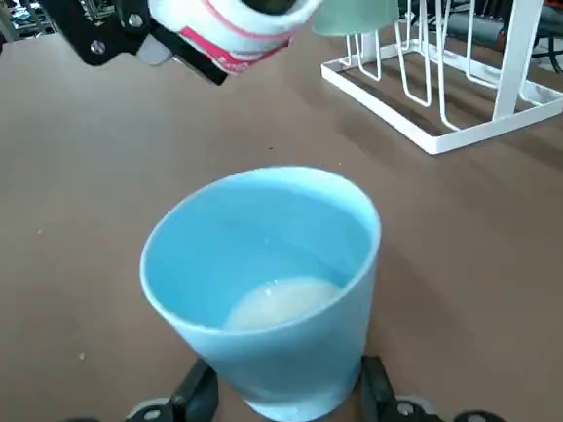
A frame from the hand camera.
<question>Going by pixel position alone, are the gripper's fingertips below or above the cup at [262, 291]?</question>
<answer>In the 2D image, the gripper's fingertips are below the cup at [262, 291].</answer>
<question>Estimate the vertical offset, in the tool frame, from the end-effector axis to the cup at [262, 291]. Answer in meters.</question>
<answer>It's 0.027m up in the gripper's frame.</answer>
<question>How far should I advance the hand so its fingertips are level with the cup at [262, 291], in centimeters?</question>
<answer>Something like 2.1cm.</answer>
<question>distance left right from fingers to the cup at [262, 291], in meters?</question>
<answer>It's 0.015m left.</answer>
